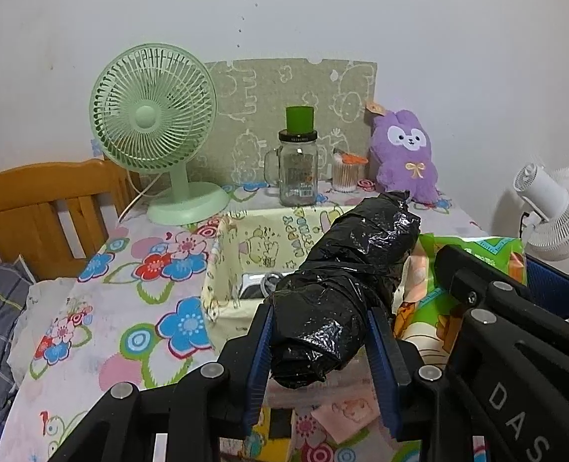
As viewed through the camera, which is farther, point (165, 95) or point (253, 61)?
point (253, 61)

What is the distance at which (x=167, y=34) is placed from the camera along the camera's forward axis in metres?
0.526

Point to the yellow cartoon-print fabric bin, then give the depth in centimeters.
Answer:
(226, 270), 30.1 centimeters

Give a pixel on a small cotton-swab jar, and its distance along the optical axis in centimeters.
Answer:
[346,173], 62.3 centimeters

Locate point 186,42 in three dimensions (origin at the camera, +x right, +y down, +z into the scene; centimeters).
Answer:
(-21.9, -40.0, 54.1)

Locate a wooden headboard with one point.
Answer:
(32, 210)

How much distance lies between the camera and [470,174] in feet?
2.369

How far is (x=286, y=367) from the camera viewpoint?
0.317ft

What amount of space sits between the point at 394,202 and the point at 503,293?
74 mm

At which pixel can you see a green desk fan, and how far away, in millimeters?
[153,126], 412 millimeters

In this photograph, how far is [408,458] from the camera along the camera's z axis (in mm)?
183

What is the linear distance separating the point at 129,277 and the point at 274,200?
32.2cm

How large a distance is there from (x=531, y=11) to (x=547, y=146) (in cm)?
43.7

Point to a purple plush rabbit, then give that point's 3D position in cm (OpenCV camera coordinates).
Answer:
(407, 155), at (24.5, -15.3, 56.8)

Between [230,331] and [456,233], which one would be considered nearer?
[230,331]

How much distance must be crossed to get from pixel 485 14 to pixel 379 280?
815 millimetres

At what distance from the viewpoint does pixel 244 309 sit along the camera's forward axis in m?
0.223

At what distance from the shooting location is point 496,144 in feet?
2.222

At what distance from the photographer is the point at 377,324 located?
0.315 ft

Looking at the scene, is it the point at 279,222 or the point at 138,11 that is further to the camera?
the point at 138,11

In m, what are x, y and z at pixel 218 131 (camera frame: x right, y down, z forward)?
(-0.150, -0.220, 0.649)

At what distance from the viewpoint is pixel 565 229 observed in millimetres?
532
